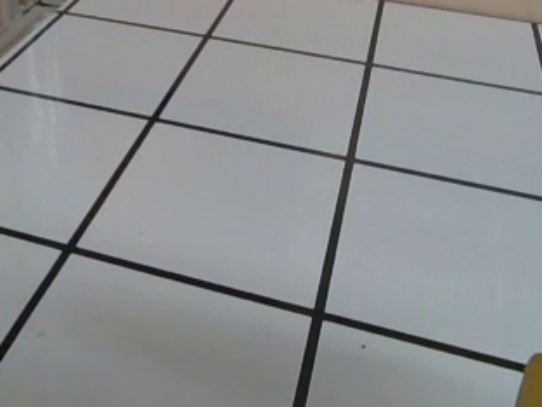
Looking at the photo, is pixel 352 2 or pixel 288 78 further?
pixel 352 2

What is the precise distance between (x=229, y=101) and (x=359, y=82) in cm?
7.9

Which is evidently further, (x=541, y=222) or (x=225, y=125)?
(x=225, y=125)

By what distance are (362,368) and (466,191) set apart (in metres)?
0.118

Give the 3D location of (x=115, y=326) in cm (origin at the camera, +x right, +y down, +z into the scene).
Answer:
(-5.5, 4.4, 24.3)

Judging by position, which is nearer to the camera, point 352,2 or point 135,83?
point 135,83

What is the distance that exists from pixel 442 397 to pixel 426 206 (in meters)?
0.099

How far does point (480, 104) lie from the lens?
1.275 ft

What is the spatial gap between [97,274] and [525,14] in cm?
35.8

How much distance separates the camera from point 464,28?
46.3 centimetres

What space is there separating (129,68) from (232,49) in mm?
67

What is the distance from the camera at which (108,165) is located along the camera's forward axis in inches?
12.34

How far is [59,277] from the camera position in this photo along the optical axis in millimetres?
256

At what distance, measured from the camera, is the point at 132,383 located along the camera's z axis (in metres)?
0.226

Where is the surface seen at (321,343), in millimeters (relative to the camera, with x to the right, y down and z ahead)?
(17, 48, 249)

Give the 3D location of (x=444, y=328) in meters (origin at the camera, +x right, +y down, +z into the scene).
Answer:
(0.061, 0.044, 0.262)

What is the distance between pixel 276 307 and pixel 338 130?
0.413 ft

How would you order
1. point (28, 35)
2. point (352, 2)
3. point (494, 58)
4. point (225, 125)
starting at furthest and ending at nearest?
1. point (352, 2)
2. point (494, 58)
3. point (28, 35)
4. point (225, 125)

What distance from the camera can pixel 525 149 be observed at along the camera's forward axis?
358 millimetres

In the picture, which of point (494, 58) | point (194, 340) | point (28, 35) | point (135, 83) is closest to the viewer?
point (194, 340)

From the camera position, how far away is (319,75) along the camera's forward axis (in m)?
0.397

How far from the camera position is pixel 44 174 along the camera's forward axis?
303 mm

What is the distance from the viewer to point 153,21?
434 millimetres
